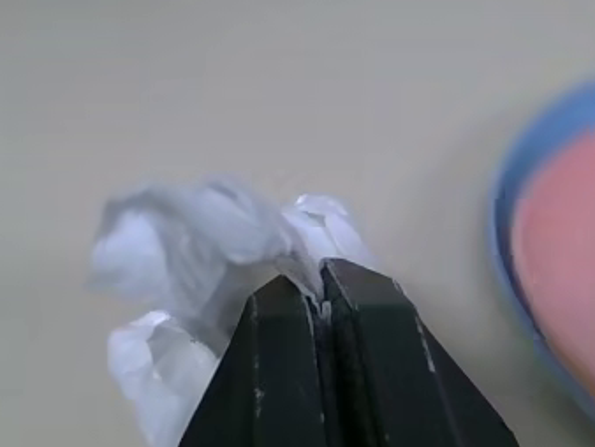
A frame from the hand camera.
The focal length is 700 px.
The additional distance from the camera to pixel <553, 278>, beyond pixel <286, 324>, is 0.123 m.
Checking pixel <349, 347> against pixel <453, 314>, the one with less depth is pixel <349, 347>.
A string stretched from pixel <349, 347> to pixel <286, 324> would measure 0.007 m.
The camera sees pixel <492, 296> at a depth of 0.217 m.
Pixel <472, 440> appears at a camera distance of 0.064 m.
Pixel <490, 294> sits 0.217 m from the camera.
